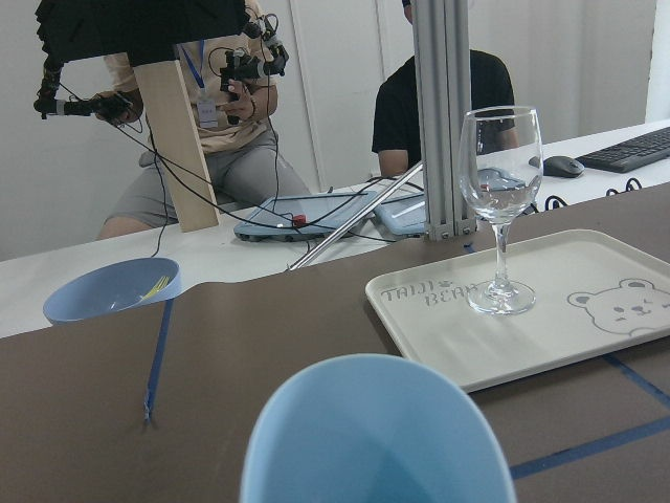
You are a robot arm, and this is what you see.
Who's closer to the camera, pixel (637, 278) or pixel (40, 19)? Return JSON.
Answer: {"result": "pixel (637, 278)"}
What's the distance from my viewpoint to pixel (261, 154), in millimetres? Return JSON.
Answer: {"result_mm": 1510}
how much further back is pixel (631, 167) compared to pixel (161, 371)
(Unit: millimetres) Return JSON.
Answer: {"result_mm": 656}
